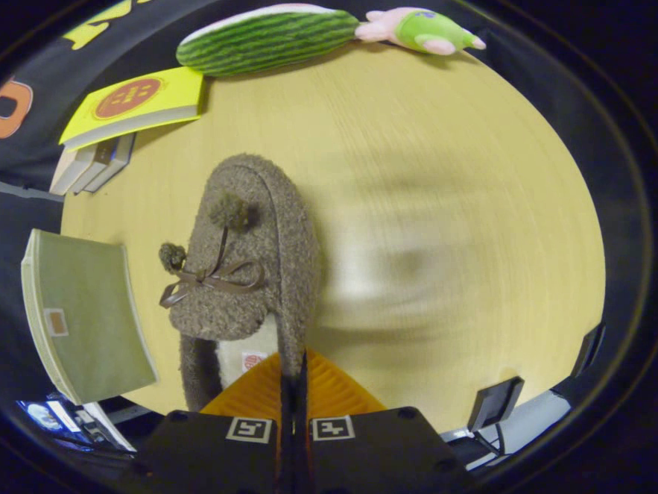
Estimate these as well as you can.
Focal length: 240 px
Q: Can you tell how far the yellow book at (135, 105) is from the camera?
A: About 24.3cm
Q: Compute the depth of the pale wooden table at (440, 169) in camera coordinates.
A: About 21.3cm
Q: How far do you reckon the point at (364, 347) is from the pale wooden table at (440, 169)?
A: About 20.8cm
